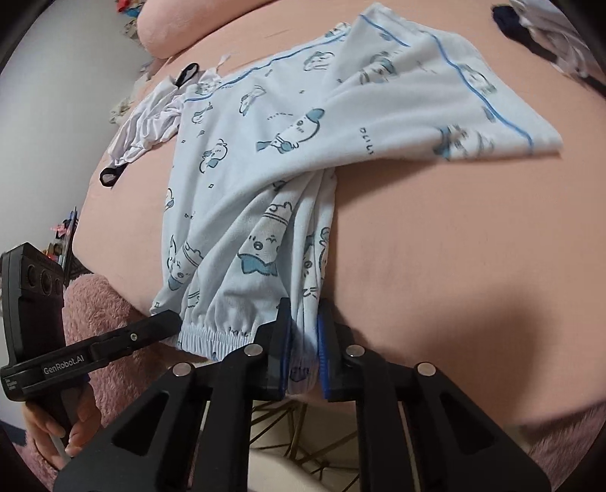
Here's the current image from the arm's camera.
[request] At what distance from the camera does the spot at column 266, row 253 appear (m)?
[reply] Approx. 0.113 metres
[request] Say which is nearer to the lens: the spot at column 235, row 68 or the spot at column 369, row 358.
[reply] The spot at column 369, row 358
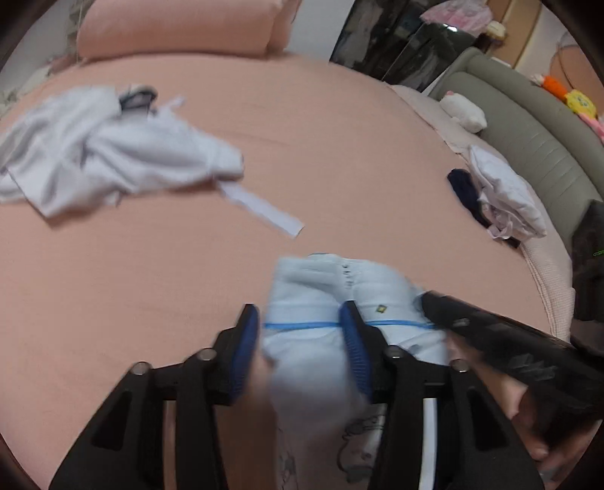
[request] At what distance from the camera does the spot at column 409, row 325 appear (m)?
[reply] Approx. 0.116 metres
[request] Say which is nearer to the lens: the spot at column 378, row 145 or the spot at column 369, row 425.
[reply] The spot at column 369, row 425
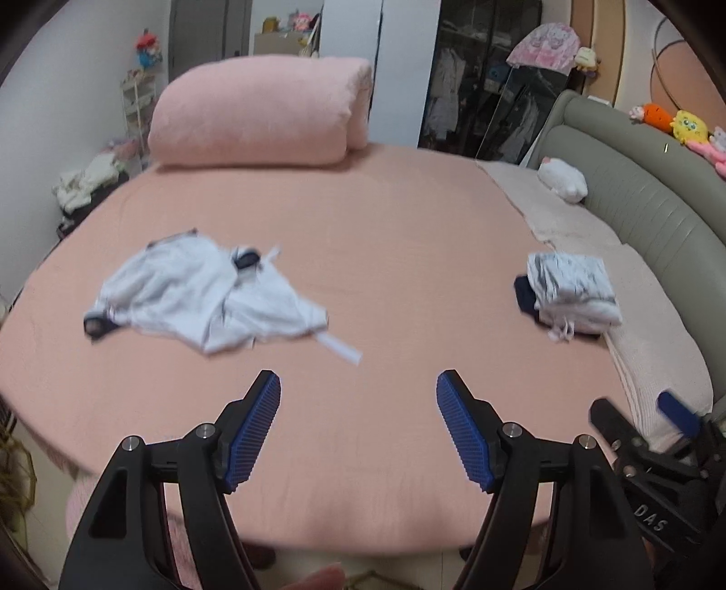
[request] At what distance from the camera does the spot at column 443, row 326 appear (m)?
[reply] Approx. 0.421 metres
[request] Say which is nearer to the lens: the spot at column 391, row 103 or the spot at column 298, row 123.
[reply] The spot at column 298, row 123
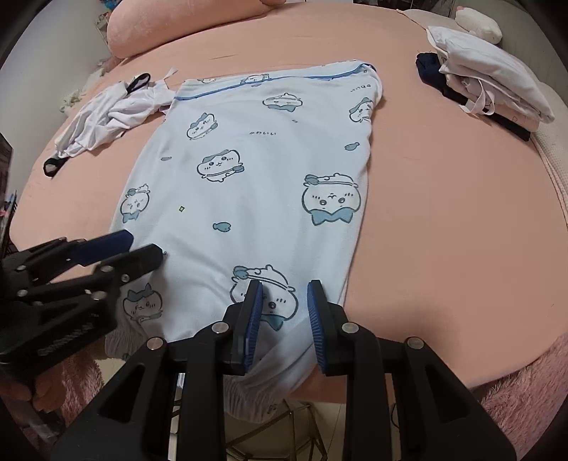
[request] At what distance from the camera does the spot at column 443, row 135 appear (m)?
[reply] Approx. 0.160 metres
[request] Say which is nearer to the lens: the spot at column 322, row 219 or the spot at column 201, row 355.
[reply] The spot at column 201, row 355
